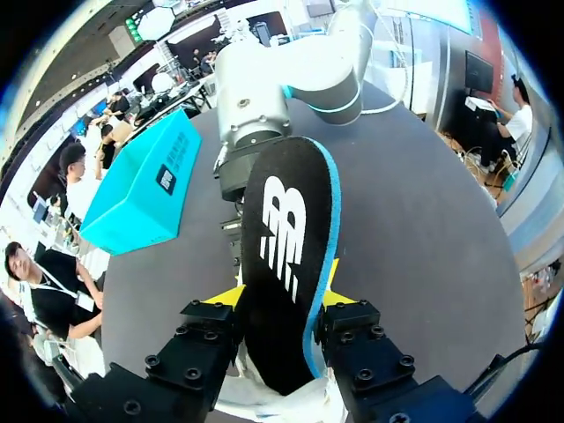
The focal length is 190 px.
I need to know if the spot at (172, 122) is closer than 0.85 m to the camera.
yes
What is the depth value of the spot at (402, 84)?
1181 mm, roughly.
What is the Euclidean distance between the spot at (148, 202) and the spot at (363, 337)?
My estimate is 354 mm.
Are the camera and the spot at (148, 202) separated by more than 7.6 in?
yes
